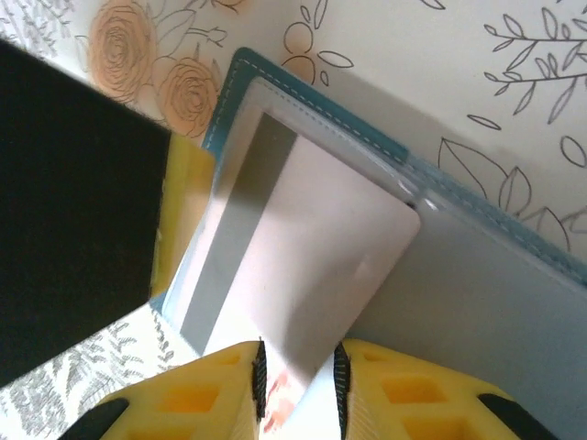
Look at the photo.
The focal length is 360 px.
Judging by depth only, is the spot at pixel (555, 185) nearer to the viewer than the black housing near (73, 202)?
Answer: No
How far does the camera sit from the white credit card near (303, 247) in m? No need to be exact.
Answer: 0.09 m.
Which one's nearer, the spot at pixel (105, 368) or the spot at pixel (340, 40)?
Answer: That's the spot at pixel (340, 40).
Quick one: how much further out is the spot at pixel (50, 15) than the spot at pixel (330, 90) in m? No need to be exact.
Answer: My estimate is 0.06 m.
Can you estimate how far the black housing near (73, 202) is from the white credit card near (303, 247) in m? No need to be exact.
Answer: ~0.06 m
